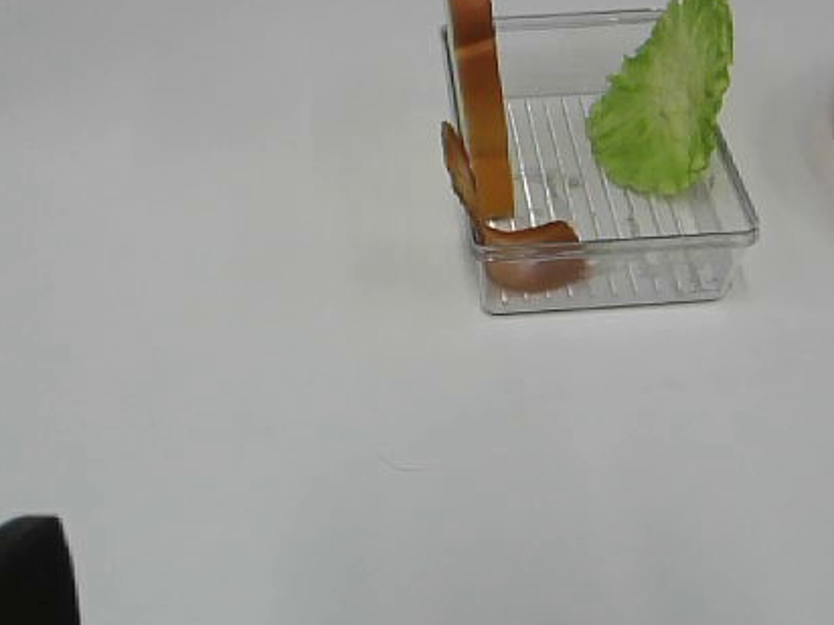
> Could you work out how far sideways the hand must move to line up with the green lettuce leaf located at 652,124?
right by 0.103 meters
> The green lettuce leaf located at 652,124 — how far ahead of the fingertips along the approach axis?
0.435 meters
